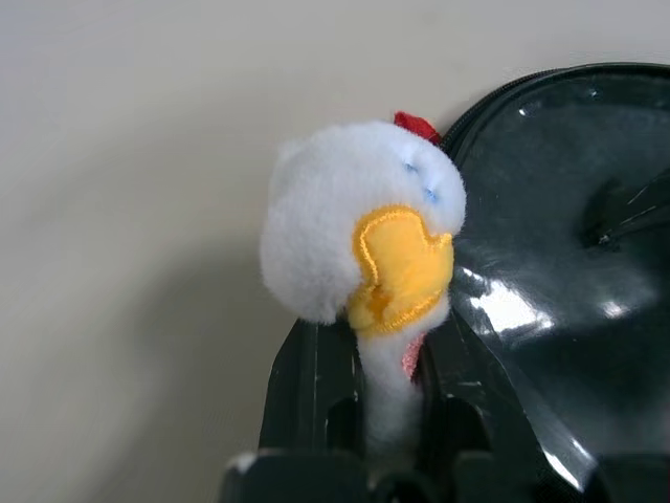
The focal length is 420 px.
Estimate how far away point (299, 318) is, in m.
0.078
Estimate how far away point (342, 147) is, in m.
0.067
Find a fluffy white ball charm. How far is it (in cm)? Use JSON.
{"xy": [366, 212], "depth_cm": 6.5}
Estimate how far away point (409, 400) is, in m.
0.069
